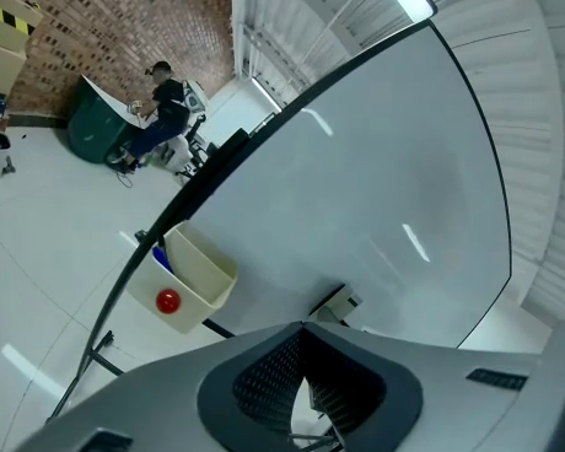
the spot at pixel <288, 172> camera depth ... 0.31 m
the spot at pixel <148, 189> distance from lens ... 2.17 m
the spot at pixel <245, 195> camera depth ... 0.31 m
the spot at pixel <361, 186> depth (from camera) ... 0.33 m
camera range to the spot at pixel <170, 285> ... 0.22 m
the spot at pixel <210, 93> z-depth ... 3.84 m
